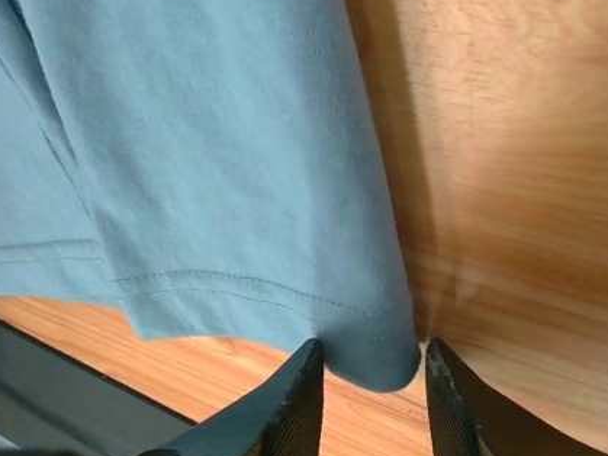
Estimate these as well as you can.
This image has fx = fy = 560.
What advance is still needed to bring the fingertips level with the fabric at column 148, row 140? Answer: 42 mm.
Left/right offset of the fabric with respect to the end effector? Answer: Left 60 mm.
